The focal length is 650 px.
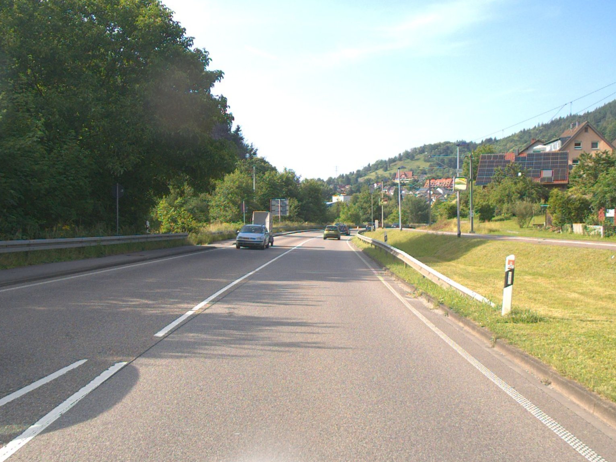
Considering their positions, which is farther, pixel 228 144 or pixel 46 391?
pixel 228 144

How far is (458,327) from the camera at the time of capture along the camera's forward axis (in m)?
10.5

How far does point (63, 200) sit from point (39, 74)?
236 inches

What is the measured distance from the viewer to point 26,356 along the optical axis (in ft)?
23.9

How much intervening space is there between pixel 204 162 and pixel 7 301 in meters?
18.9

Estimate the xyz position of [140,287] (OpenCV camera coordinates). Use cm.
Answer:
(-399, 128, 1533)

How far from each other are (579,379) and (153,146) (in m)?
27.0

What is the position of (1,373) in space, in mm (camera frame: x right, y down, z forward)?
(-3107, 1375, 6502)

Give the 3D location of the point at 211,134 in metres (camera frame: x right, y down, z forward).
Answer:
(-5.47, -5.23, 36.63)

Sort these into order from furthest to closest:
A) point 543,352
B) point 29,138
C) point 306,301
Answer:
point 29,138 > point 306,301 > point 543,352

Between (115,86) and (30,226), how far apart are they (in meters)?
12.7

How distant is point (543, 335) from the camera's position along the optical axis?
8576mm

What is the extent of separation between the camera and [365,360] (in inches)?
297

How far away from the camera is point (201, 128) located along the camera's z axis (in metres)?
32.2

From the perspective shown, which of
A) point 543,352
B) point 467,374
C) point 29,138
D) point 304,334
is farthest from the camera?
point 29,138

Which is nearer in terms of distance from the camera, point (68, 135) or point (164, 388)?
point (164, 388)

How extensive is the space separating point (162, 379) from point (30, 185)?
17.1 m

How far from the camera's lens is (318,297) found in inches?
563

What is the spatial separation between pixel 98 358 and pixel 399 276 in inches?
532

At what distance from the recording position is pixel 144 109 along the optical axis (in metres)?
29.1

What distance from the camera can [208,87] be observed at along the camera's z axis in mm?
32093

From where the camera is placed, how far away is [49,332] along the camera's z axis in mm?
8812

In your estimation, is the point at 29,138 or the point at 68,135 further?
the point at 68,135
